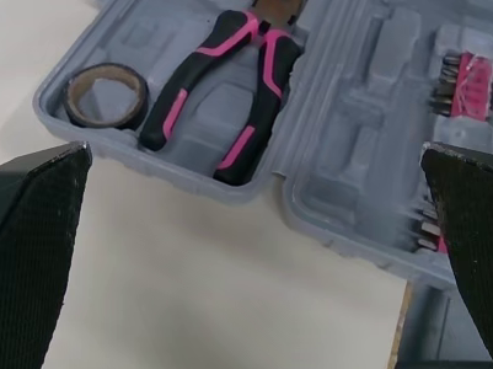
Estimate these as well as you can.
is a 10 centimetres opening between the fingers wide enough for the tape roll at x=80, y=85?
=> Yes
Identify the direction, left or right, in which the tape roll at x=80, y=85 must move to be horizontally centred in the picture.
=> Right
